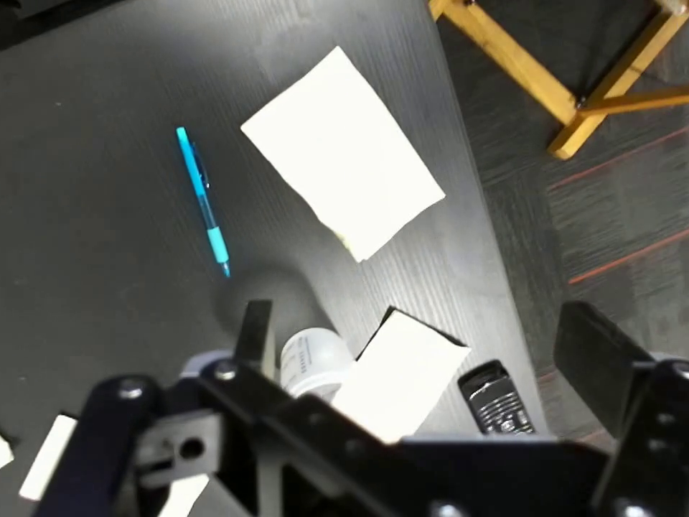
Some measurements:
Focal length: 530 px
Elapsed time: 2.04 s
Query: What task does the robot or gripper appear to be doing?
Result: The open gripper seems to be hovering over a cluttered table, perhaps about to pick something up.
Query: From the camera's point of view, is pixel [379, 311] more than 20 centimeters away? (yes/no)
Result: Yes.
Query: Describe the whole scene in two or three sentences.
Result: A dark tabletop is seen from above, with a blue pen, pale sheets that look like paper or napkins, a white round container and a black phone with a keypad on it. Black gripper parts fill the bottom of the view. Beyond the table's edge are a grey carpet with red lines and the legs of a piece of wooden furniture.
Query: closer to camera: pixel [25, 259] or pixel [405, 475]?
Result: pixel [405, 475]
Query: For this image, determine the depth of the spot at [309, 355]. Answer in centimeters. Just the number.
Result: 45.6
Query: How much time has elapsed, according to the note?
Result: The elapsed time is 2.04 s.
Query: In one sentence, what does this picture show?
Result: It shows a black gripper above a dark table scattered with a few everyday items, next to a carpeted floor.
